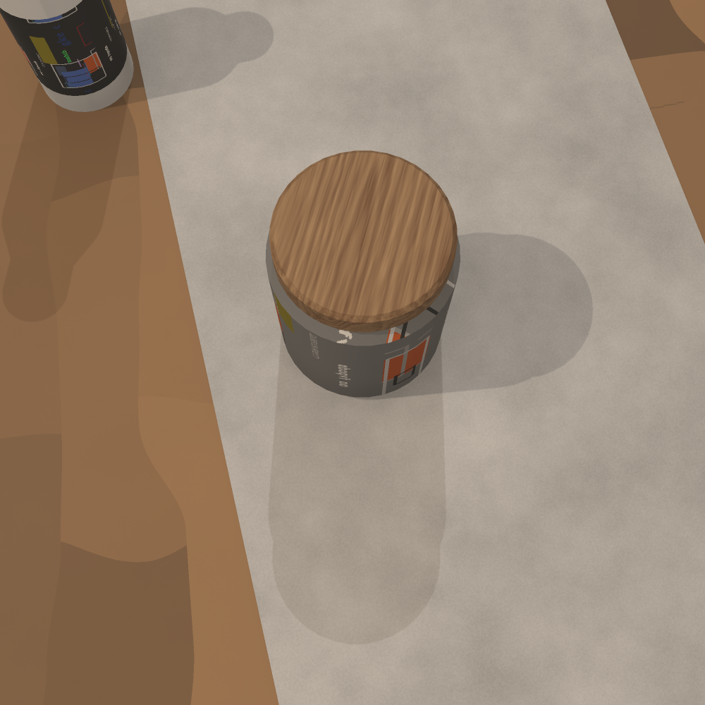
Input: Compared with the jar located at <362, 271>, is the spot at <58, 58> closer to the camera?
Output: No
Input: Depth of the spot at <369, 281> from the viewer, in m?
Output: 0.333 m
Input: In this picture, how far from the camera is the spot at <340, 163>, in m?
Output: 0.348 m
Input: Report the depth value at the spot at <142, 216>. [m]
Output: 0.457 m
Input: How far away does the spot at <387, 310> sit from the point where this was shot, in m?
Output: 0.330 m
Input: Tell me the distance from the viewpoint to the spot at <274, 270>. [m]
Output: 0.353 m
Input: What's the z-distance of the spot at <40, 500> from the camera, in m?
Output: 0.414 m
Input: For the log: distance between the spot at <340, 163> and the jar located at <362, 271>, in m?
Output: 0.045 m
